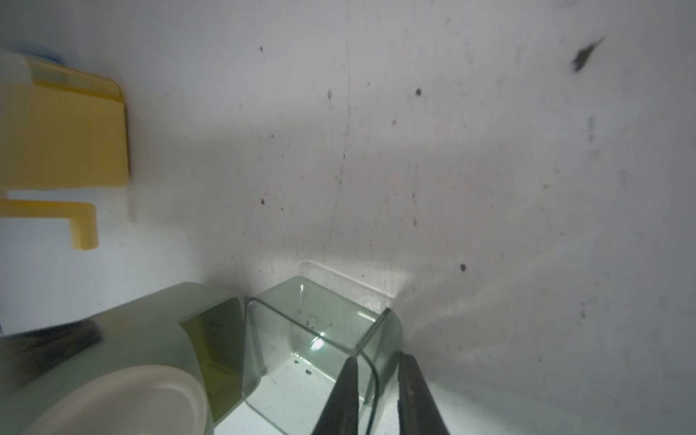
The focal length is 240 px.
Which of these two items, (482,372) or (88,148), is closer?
(482,372)

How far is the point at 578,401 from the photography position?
76mm

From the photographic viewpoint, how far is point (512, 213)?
75 mm

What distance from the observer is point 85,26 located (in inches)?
6.40

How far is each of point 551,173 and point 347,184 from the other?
0.07m

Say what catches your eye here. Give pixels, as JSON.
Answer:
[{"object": "pencil sharpener", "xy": [150, 323]}]

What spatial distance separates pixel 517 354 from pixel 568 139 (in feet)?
0.21

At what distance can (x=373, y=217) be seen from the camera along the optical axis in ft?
0.31

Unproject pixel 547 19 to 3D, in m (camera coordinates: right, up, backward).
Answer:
(0.050, 0.050, -0.064)

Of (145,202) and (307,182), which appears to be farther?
(145,202)

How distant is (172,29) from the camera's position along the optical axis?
0.13 m

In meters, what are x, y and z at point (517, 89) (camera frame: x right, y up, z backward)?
(0.046, 0.036, -0.070)

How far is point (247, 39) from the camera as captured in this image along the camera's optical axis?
0.350ft

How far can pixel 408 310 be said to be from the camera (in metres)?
0.10

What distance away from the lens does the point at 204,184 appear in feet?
0.44

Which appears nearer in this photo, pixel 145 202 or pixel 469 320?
pixel 469 320

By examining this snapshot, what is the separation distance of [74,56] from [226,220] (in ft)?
0.59
